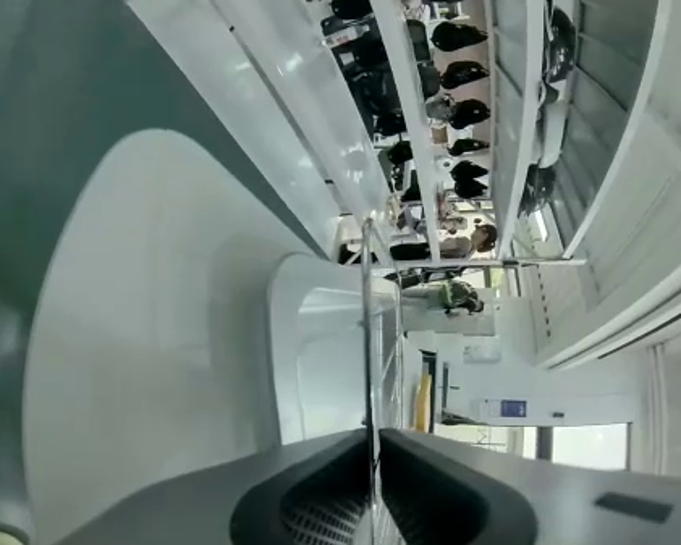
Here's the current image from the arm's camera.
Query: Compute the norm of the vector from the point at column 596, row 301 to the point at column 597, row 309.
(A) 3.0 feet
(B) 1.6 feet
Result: (B) 1.6 feet
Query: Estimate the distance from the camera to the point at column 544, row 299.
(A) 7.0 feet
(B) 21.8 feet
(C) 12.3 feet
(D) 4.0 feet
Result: (C) 12.3 feet
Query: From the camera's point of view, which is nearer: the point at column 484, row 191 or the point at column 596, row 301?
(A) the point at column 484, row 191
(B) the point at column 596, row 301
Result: (A) the point at column 484, row 191
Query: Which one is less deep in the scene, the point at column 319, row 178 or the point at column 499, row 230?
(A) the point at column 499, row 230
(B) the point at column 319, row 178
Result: (A) the point at column 499, row 230
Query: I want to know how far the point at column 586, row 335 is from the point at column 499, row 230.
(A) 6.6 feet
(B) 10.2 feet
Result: (A) 6.6 feet
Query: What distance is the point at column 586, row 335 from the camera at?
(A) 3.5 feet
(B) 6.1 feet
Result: (B) 6.1 feet
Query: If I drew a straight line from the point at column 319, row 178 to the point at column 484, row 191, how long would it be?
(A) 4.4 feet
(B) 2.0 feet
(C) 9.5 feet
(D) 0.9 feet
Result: (A) 4.4 feet
